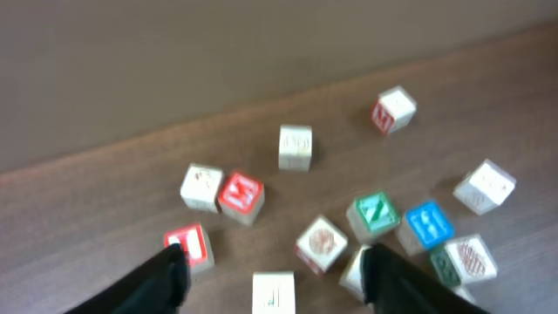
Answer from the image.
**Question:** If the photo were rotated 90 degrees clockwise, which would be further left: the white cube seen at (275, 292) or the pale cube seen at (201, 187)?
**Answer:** the white cube

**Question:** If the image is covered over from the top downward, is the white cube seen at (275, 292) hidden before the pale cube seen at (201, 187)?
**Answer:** no

